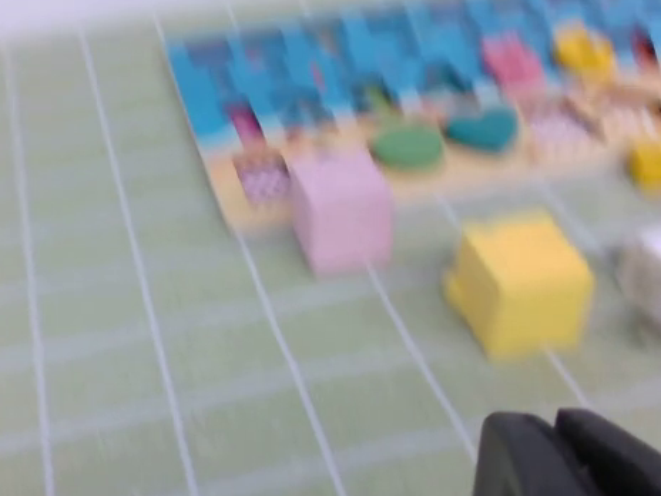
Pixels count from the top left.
What gripper opening do I need for the yellow cube seen at (x=519, y=282)? Measure in mm. 56 mm
